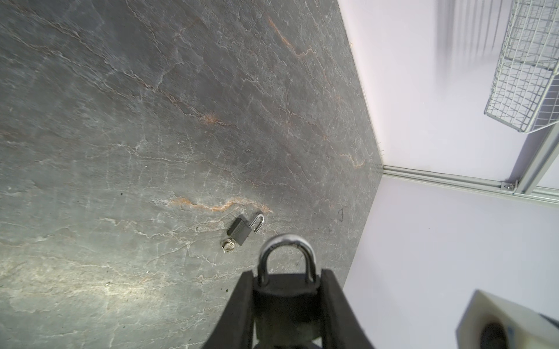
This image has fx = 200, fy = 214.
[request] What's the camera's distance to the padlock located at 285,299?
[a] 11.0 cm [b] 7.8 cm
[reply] b
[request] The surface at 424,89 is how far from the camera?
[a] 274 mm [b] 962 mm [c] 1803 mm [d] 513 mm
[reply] d
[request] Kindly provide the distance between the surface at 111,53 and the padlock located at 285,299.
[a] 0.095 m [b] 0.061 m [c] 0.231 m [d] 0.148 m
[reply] c
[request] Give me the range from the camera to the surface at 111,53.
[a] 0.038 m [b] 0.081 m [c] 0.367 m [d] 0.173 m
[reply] d
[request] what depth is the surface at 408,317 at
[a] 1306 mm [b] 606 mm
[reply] b
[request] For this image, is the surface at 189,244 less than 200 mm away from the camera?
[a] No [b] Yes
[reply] a
